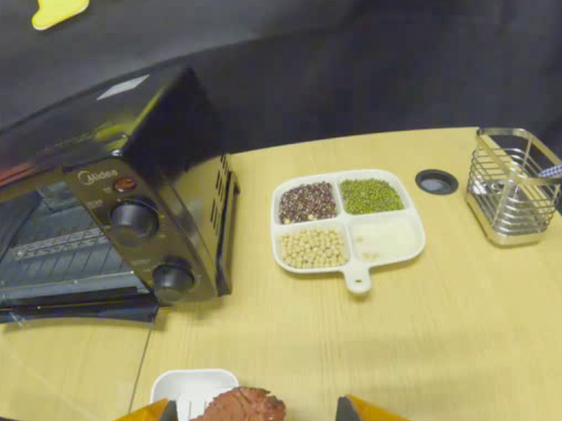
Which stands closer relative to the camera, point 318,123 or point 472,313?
point 472,313

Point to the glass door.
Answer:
[50, 375]

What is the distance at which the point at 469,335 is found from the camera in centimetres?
26.2

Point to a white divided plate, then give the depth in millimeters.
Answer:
[349,223], 367 millimeters

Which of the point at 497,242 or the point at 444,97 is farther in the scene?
the point at 444,97

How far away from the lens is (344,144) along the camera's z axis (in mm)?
536

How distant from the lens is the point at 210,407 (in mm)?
180

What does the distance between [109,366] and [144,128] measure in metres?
0.257

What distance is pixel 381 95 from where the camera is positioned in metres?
0.586

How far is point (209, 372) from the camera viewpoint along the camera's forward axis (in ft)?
0.749

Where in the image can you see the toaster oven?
[83, 218]

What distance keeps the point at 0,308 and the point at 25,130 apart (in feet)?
0.862

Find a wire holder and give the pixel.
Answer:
(511,188)

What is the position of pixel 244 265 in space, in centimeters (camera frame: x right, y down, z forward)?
(-3.8, 6.6, 36.7)

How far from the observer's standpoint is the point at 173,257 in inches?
10.57

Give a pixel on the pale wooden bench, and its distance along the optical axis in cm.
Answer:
(489, 350), 24.6 cm

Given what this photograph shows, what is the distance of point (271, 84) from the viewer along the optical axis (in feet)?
1.836

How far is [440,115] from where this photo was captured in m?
0.614

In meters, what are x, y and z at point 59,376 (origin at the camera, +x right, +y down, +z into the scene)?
(-0.233, 0.190, 0.277)

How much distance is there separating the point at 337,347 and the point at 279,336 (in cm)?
5.2

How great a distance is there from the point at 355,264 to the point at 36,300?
359mm

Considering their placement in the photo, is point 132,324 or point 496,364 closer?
point 496,364
